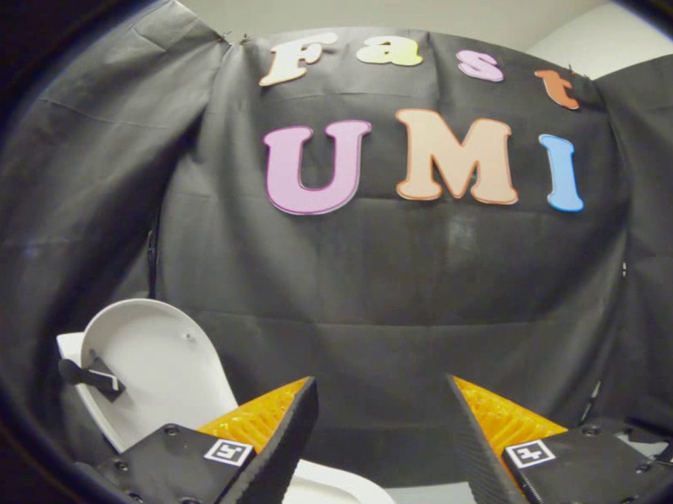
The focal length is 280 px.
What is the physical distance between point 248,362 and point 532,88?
133.8 centimetres

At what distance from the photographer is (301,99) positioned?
71.6cm

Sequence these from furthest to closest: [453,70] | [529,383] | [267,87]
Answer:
[267,87], [453,70], [529,383]

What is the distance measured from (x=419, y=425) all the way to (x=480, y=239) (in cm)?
58.1

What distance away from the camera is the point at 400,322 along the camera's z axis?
0.619m

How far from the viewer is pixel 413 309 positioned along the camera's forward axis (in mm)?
617

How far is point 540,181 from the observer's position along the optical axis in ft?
1.920

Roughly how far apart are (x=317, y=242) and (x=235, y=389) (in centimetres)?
52.2

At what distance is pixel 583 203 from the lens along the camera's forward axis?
1.844 feet

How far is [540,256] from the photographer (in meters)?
0.570

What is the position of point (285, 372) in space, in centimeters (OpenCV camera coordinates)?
(-14.4, 34.6, 64.3)

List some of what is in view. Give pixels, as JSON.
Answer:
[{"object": "lid", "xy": [157, 365]}]

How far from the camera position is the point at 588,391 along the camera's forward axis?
478 millimetres

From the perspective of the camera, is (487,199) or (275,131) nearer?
(487,199)

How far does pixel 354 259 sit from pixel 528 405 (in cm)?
68.2

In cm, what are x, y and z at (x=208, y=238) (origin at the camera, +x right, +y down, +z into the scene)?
(-35.9, -5.0, 71.8)

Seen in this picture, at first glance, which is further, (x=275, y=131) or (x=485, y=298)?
(x=275, y=131)

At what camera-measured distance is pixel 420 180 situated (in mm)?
622
